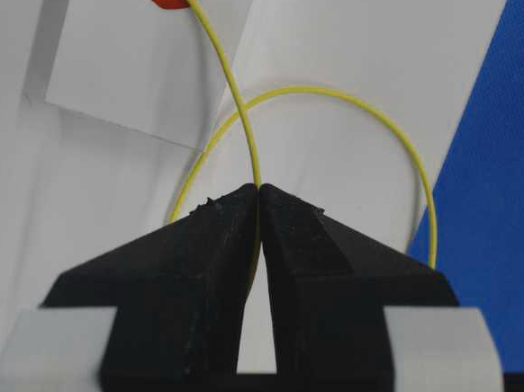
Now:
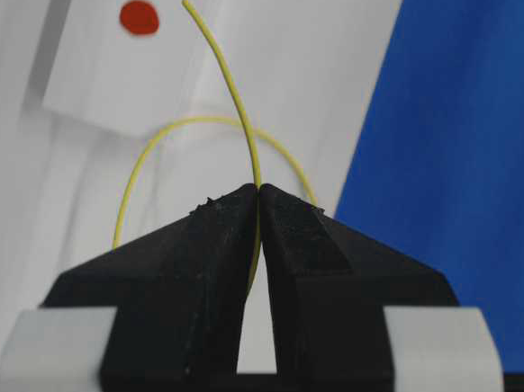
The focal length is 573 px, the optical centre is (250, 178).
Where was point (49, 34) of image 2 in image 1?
[52, 3]
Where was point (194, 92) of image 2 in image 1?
[238, 77]
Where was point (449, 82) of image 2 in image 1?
out of view
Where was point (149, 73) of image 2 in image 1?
[182, 57]
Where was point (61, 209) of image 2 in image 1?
[74, 223]
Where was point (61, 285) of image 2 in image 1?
on the gripper
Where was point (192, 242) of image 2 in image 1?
on the gripper
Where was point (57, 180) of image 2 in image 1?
[68, 188]
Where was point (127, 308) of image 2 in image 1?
on the gripper
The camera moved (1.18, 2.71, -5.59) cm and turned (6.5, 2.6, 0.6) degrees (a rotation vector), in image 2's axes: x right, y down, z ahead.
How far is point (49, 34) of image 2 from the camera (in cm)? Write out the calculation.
In image 1: (52, 3)
Lens distortion: small
Corrected for the turn = (52, 3) rotated by (-6.5, -2.6, -0.6) degrees = (27, 72)
Shift in y = 72 - 34 = 38 px
Pixels from centre = 72 - 178 = -106 px
Depth = (focal length * move down - pixels from centre * move ahead) / shift = (573 * 2.71 - (-106) * (-5.59)) / 38 = (1552.83 - 592.54) / 38 = 960.29 / 38 = 25.3 cm
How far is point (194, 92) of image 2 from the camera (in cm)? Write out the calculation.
In image 1: (238, 77)
Lens distortion: small
Corrected for the turn = (238, 77) rotated by (-6.5, -2.6, -0.6) degrees = (212, 143)
Shift in y = 143 - 92 = 51 px
Pixels from centre = 143 - 178 = -35 px
Depth = (focal length * move down - pixels from centre * move ahead) / shift = (573 * 2.71 - (-35) * (-5.59)) / 51 = (1552.83 - 195.65) / 51 = 1357.18 / 51 = 26.6 cm
